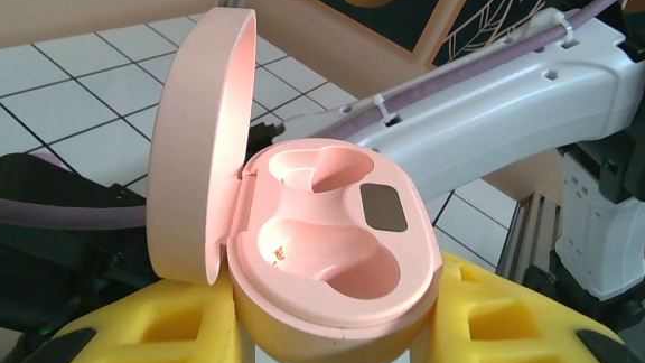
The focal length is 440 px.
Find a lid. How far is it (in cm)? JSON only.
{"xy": [199, 142], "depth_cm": 6.6}
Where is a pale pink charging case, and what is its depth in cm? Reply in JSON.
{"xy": [320, 226], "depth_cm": 8.4}
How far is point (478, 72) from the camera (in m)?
0.219
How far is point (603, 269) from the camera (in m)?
0.383
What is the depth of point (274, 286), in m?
0.069
